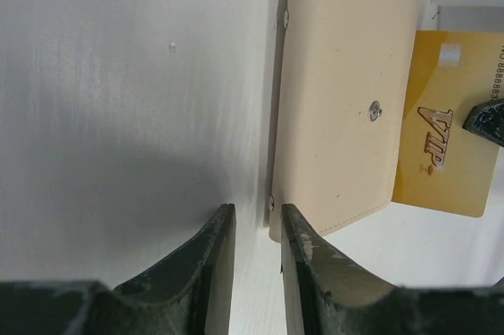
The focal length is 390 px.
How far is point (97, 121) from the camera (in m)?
0.11
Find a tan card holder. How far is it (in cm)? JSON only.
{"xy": [351, 13], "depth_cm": 14.2}
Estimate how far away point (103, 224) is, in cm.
11.7
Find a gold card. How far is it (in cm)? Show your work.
Location: (465, 62)
Endpoints: (439, 209), (471, 32)
Size in the image = sqrt((471 - 439)^2 + (209 - 32)^2) = 180 px
Physical size: about 8.4 cm
Depth = focal length * physical size / size in the image = 390 * 8.4 / 180 = 18.2 cm
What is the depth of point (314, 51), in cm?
13.6
